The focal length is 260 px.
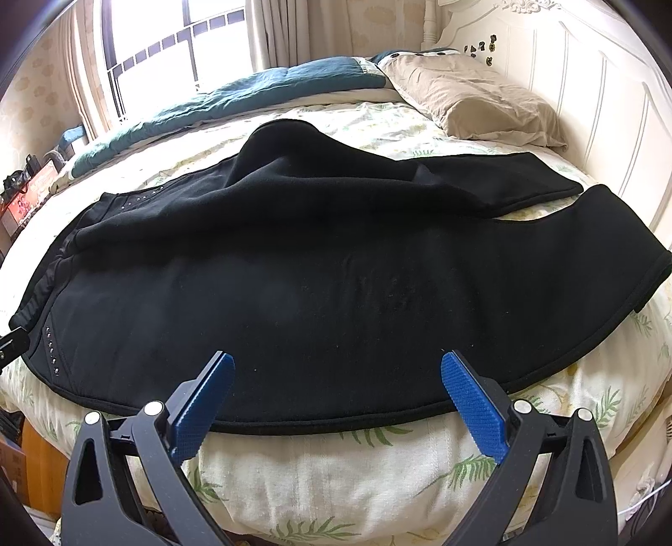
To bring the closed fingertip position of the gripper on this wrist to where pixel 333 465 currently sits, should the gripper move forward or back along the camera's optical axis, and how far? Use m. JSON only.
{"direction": "back", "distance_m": 0.028}

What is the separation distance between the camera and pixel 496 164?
276mm

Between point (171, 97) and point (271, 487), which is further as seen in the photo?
point (171, 97)

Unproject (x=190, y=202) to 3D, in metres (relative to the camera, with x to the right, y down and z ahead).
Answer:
(-0.135, -0.071, 0.195)

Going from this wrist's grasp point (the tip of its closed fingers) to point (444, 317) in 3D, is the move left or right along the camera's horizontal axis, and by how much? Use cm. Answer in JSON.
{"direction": "right", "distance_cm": 6.1}

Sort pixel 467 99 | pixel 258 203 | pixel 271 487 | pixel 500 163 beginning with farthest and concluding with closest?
pixel 467 99
pixel 500 163
pixel 258 203
pixel 271 487

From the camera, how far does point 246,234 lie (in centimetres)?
19.7

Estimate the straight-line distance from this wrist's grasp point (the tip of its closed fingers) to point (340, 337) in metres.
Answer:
0.012

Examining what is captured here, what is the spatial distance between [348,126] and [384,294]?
1.363ft

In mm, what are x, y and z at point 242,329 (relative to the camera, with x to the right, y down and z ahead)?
(-59, 29, 146)

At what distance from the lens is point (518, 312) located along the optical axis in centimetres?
13.9

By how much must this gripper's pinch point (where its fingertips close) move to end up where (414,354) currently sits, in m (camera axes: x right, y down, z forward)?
(0.039, 0.003, 0.001)

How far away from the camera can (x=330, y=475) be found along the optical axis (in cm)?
9.8

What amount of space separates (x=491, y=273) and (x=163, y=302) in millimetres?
243

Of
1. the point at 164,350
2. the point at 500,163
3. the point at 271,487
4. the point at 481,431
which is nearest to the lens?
the point at 481,431

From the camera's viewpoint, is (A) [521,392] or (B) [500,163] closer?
(A) [521,392]

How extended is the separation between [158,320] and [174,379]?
5.1 centimetres

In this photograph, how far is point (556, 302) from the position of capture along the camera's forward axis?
139mm

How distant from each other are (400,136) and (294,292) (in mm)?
356

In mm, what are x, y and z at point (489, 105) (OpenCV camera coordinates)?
(294, -345, 349)

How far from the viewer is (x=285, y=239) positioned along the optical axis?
191mm

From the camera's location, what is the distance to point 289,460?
0.104 meters

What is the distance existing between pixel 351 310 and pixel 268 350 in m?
0.053

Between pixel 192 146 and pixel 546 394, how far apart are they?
69.1 centimetres

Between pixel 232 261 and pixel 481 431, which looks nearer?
pixel 481 431

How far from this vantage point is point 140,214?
0.647 ft

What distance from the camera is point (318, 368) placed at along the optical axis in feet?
0.424
